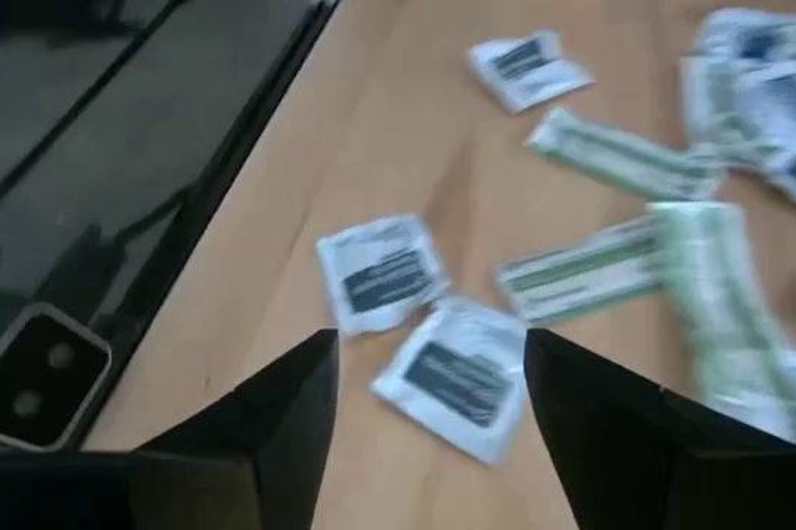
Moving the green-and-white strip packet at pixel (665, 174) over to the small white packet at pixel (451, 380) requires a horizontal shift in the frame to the left.
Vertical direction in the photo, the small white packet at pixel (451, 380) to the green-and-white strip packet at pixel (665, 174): up.
